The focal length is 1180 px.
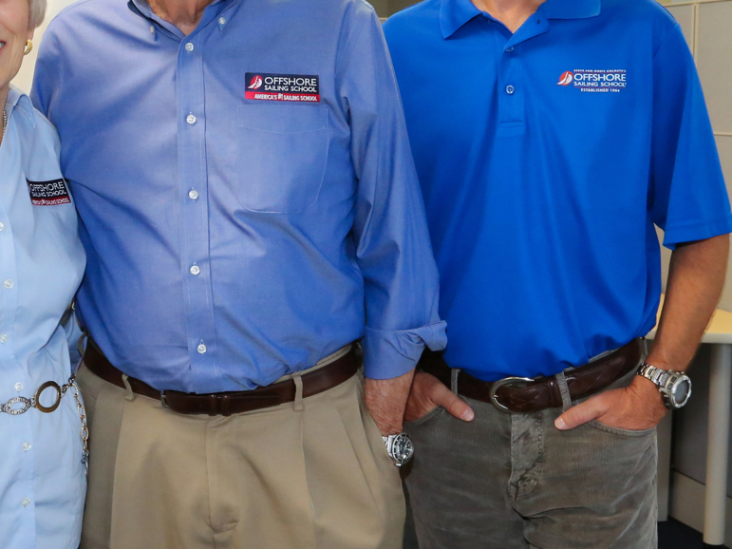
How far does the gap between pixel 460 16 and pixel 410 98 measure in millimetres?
158

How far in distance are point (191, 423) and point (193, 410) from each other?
0.02 m

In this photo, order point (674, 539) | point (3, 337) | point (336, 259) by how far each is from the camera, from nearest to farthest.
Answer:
point (3, 337)
point (336, 259)
point (674, 539)

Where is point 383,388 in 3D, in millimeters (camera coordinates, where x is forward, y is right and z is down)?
(1779, 21, 166)

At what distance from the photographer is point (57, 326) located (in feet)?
5.09

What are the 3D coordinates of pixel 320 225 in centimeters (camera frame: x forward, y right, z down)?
(171, -7, -7)

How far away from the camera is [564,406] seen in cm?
192

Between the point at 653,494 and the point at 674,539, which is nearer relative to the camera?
the point at 653,494

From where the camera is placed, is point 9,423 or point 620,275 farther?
point 620,275

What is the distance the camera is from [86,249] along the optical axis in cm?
171

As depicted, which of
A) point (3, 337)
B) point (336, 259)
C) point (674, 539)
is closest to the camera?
point (3, 337)

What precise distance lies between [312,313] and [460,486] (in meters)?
0.47

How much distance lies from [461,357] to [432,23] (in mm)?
563

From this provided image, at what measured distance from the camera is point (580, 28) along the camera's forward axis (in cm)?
194

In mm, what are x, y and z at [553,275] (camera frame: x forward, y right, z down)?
(1917, 290, -2)

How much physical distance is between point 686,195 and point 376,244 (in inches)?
22.3

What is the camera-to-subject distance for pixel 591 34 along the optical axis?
194cm

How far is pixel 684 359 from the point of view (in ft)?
6.55

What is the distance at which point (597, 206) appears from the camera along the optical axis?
1.93 meters

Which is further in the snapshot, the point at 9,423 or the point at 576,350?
the point at 576,350

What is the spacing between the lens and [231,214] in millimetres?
1648

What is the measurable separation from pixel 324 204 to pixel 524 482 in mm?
574

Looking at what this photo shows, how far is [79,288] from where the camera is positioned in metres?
1.67
